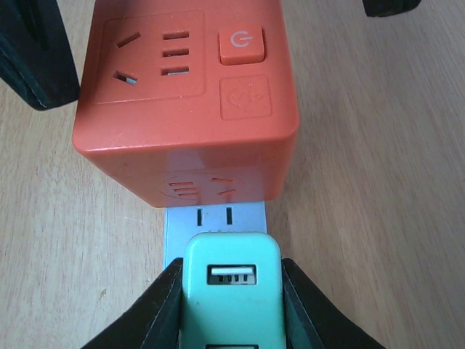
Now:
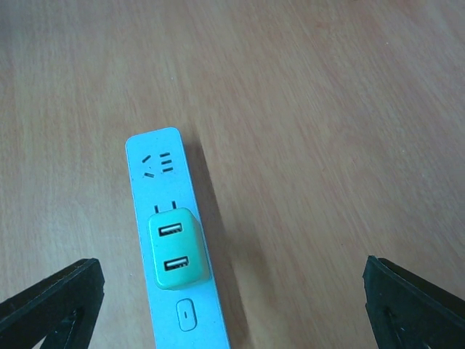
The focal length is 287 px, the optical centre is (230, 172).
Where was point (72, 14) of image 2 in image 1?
out of view
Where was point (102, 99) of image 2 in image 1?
hidden
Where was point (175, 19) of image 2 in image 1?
out of view
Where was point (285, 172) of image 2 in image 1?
[400, 174]
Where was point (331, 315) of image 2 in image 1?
out of view
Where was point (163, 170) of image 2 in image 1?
hidden
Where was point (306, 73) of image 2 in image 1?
[442, 41]
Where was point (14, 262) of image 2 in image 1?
out of view
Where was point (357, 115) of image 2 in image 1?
out of view
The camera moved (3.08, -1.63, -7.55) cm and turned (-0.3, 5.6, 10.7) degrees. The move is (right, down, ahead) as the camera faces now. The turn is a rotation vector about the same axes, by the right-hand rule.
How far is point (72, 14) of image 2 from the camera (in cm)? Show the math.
Same point in image 1: out of view, so can't triangulate
Estimated depth ≈ 31.1 cm
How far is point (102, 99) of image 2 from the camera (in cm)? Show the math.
Same point in image 1: hidden, so can't triangulate
Estimated depth ≈ 27.0 cm
